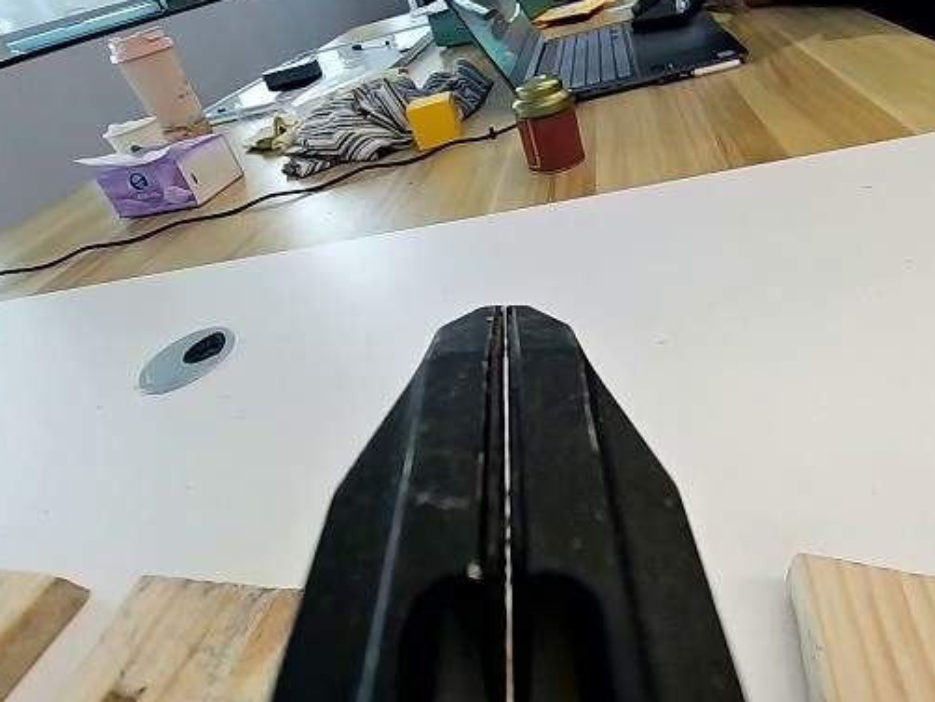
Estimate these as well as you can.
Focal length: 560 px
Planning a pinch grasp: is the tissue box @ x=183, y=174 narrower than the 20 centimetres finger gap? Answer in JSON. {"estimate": true}
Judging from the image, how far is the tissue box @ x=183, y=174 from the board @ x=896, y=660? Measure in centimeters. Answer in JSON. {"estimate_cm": 74.3}
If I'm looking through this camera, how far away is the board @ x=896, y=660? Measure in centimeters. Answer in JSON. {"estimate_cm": 12.9}
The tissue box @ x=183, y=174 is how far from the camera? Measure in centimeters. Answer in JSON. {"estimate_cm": 66.5}
